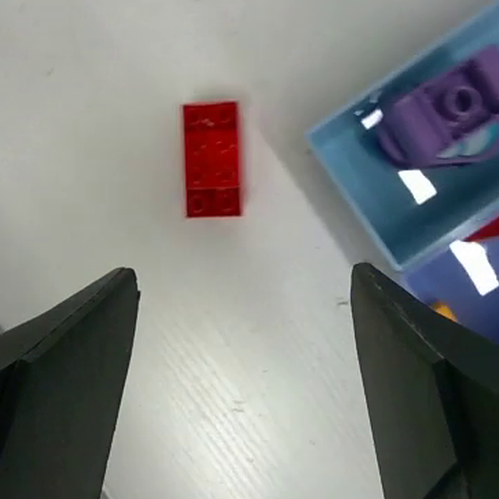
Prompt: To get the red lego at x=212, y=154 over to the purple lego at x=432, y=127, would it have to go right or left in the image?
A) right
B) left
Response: A

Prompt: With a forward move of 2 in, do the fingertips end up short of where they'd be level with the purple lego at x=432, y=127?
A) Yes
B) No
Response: A

